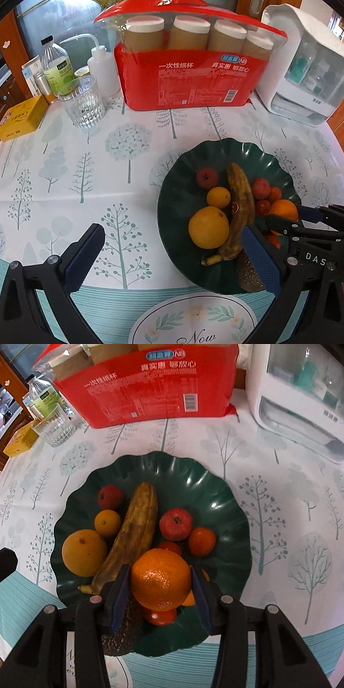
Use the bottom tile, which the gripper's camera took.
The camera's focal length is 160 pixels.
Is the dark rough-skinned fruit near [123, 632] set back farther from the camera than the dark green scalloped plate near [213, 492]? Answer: No
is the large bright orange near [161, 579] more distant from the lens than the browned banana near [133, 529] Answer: No
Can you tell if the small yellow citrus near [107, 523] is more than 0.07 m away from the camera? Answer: Yes
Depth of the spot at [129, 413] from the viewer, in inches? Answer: 9.5 in
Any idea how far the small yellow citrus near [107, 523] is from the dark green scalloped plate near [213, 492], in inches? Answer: 4.8 in
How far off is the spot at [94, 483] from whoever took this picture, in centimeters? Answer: 20.1 cm
